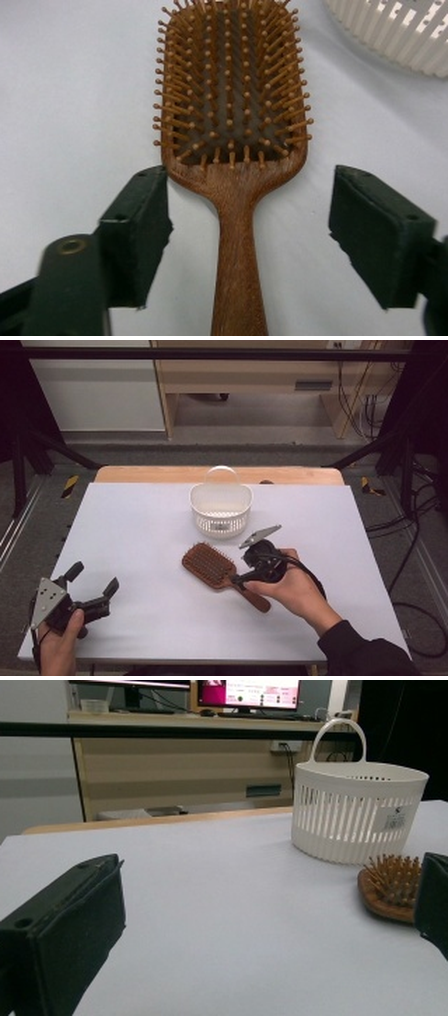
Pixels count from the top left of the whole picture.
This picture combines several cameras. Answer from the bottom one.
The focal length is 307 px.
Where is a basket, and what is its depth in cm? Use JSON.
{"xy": [358, 811], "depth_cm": 32.3}
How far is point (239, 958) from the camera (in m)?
0.212
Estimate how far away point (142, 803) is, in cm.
146.7
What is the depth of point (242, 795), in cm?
165.0
